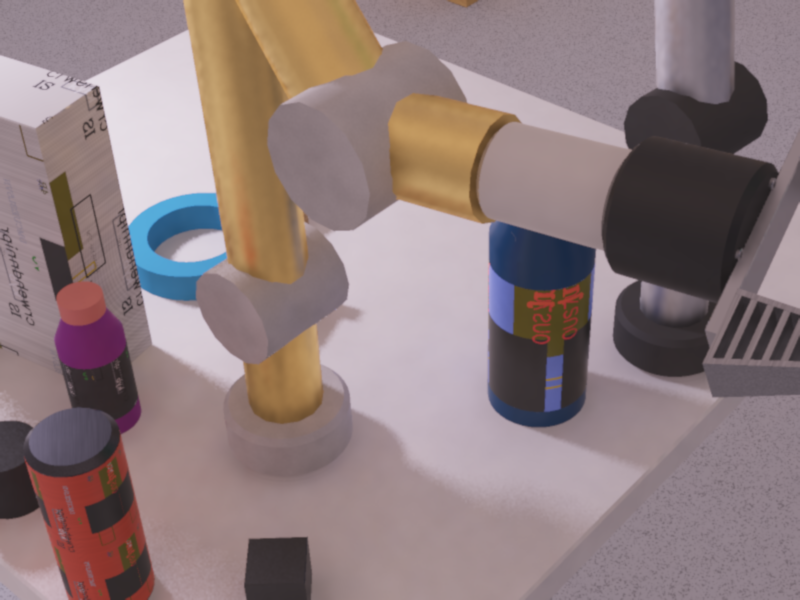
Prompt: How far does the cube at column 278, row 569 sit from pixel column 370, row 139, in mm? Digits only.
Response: 307

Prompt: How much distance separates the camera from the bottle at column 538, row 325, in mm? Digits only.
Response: 855

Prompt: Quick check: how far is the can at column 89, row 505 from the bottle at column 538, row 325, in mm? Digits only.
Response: 303

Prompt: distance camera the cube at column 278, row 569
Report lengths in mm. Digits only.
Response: 781

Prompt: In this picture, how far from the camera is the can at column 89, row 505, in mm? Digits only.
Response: 732

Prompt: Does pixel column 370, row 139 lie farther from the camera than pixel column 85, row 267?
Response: no

